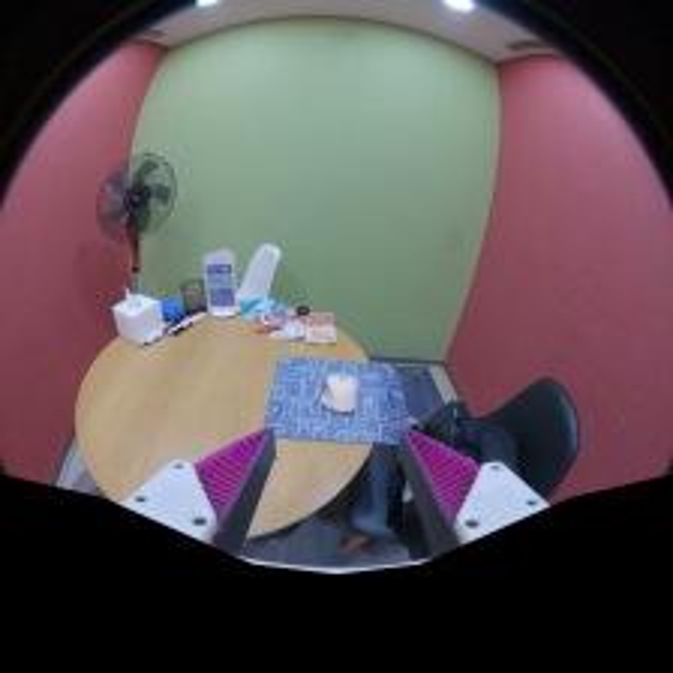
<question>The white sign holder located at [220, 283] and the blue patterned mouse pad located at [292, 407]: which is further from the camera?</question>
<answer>white sign holder</answer>
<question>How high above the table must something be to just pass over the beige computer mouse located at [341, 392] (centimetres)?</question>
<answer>4.6</answer>
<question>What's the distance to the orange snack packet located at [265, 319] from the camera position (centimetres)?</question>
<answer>75.5</answer>
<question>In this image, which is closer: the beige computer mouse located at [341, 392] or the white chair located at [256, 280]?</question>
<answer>beige computer mouse</answer>
